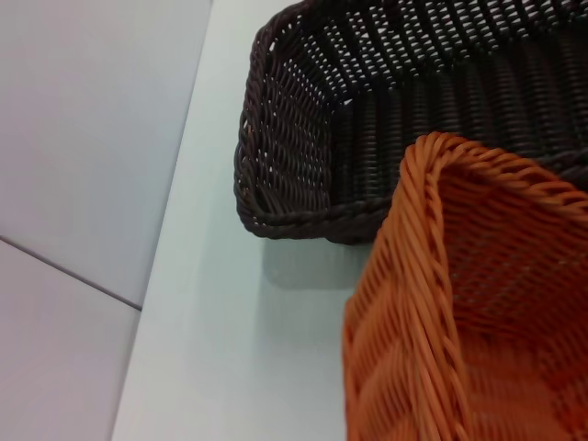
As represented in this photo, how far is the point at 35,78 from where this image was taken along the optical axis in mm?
450

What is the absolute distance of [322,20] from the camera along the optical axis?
0.41m

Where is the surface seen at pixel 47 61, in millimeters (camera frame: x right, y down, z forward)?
(-196, -132, 461)

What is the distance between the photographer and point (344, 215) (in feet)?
0.96

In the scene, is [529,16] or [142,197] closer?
[529,16]

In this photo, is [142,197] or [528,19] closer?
[528,19]

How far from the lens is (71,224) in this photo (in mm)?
477

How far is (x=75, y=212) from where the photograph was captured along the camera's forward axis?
1.579 feet

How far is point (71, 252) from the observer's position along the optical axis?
0.48m

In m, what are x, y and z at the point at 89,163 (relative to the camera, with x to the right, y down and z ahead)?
(-0.174, -0.053, 0.493)

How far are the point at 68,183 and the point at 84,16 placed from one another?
5.92 inches

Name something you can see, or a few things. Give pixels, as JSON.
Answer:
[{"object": "brown basket", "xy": [303, 138]}, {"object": "orange basket", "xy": [478, 304]}]

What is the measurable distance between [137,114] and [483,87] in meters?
0.32

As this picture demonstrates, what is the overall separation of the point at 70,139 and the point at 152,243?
13.1 cm

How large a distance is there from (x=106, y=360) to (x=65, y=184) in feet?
0.54

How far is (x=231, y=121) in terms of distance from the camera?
541 mm

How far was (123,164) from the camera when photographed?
20.72 inches
